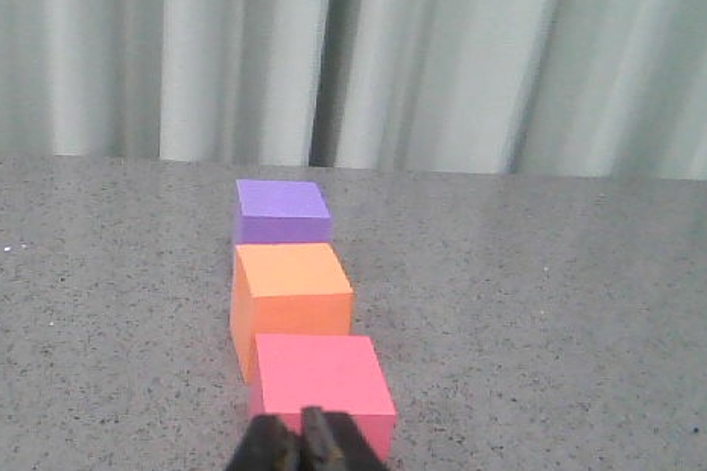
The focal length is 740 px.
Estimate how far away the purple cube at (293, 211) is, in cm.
50.1
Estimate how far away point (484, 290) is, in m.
0.560
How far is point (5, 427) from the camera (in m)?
0.385
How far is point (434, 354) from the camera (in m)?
0.482
